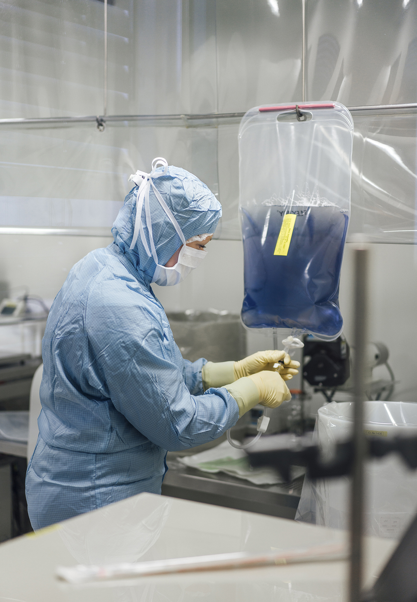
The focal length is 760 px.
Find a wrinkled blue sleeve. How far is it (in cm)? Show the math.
Pixel: (150, 374)
Edge pixels: (89, 299), (206, 441)
Size in pixels = sqrt((206 - 89)**2 + (441 - 299)**2) = 184 px
True size ~ 35.2 cm
Distance from the camera = focal length * true size / size in pixels = 760 * 35.2 / 184 = 145.4 cm
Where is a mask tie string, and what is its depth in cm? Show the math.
Pixel: (142, 200)
Edge pixels: (152, 161), (157, 264)
Size in pixels = sqrt((157 - 152)**2 + (264 - 161)**2) = 103 px
True size ~ 21.1 cm
Distance from the camera = focal length * true size / size in pixels = 760 * 21.1 / 103 = 155.7 cm
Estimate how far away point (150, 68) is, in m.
2.085
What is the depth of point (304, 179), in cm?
167.0
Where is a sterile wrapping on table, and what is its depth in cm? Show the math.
Pixel: (234, 464)
Edge pixels: (178, 459), (299, 475)
Size in pixels = sqrt((299 - 178)**2 + (475 - 459)**2) = 122 px
True size ~ 32.4 cm
Distance from the camera = focal length * true size / size in pixels = 760 * 32.4 / 122 = 201.8 cm
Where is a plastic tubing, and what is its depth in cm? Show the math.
Pixel: (287, 346)
Edge pixels: (237, 449), (294, 337)
Size in pixels = sqrt((294 - 237)**2 + (449 - 337)**2) = 126 px
True size ~ 27.0 cm
Distance from the camera = focal length * true size / size in pixels = 760 * 27.0 / 126 = 162.9 cm
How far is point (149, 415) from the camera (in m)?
1.447
